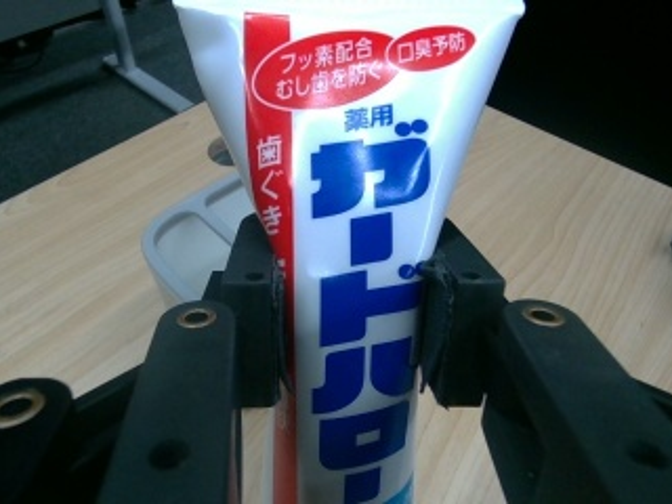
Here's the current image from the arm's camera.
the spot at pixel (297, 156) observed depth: 80 millimeters
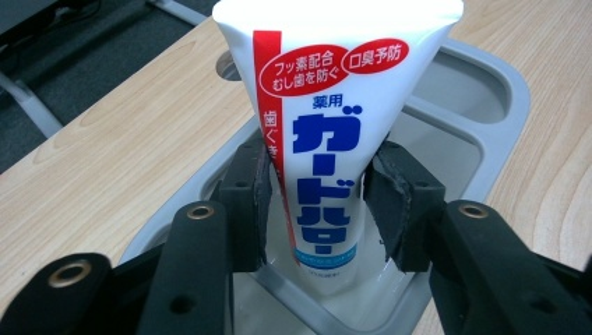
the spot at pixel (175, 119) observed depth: 270 millimeters
